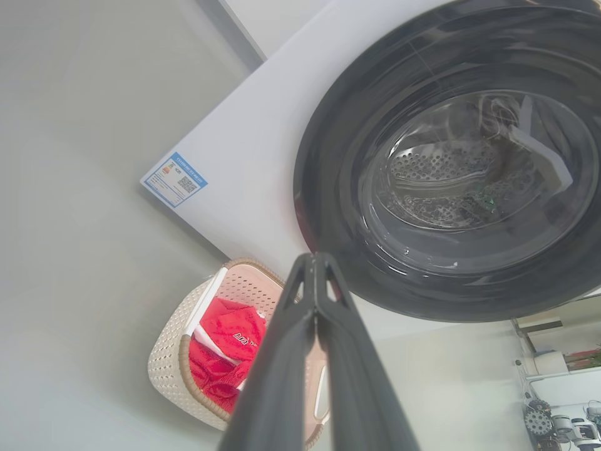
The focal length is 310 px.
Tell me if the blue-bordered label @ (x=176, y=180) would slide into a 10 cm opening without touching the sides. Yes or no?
Yes
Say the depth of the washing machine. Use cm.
42.0
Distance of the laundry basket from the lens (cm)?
57.9
